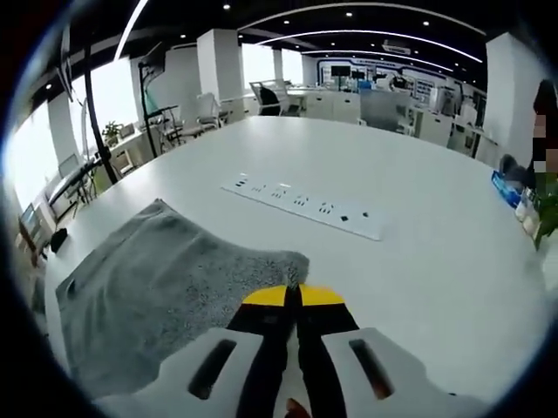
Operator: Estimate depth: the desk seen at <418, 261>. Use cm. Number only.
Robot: 18.0
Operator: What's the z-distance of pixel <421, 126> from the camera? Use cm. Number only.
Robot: 165.8
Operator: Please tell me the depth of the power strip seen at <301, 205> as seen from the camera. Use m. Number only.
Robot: 0.281
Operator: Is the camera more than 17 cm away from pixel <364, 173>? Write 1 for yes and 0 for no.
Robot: 1
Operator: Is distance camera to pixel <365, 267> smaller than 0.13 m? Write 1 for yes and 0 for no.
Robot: 0
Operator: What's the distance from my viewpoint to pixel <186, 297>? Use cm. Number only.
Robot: 14.5
